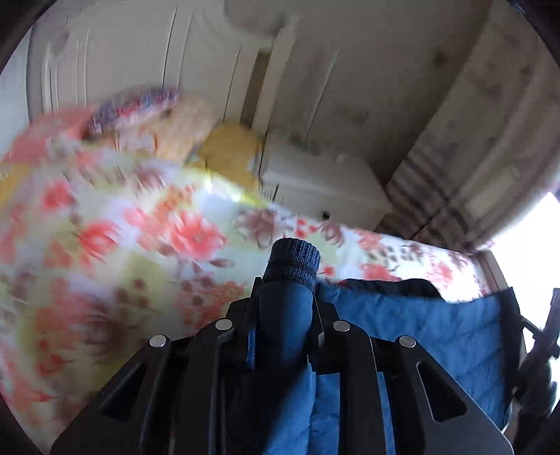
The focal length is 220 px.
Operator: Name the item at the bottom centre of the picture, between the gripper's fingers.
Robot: It is a piece of dark blue fabric, which looks like part of a garment.
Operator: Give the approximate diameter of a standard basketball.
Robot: About 24 centimetres
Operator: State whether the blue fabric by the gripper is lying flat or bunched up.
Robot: Bunched up and partly lifted
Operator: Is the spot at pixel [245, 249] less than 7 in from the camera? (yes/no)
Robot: No
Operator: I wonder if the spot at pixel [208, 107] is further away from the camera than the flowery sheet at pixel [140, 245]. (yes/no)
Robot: Yes
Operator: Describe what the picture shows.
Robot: A black two-fingered gripper is at a piece of dark blue fabric above a bed with a floral sheet, with a white slatted headboard and some furniture blurred in the background.
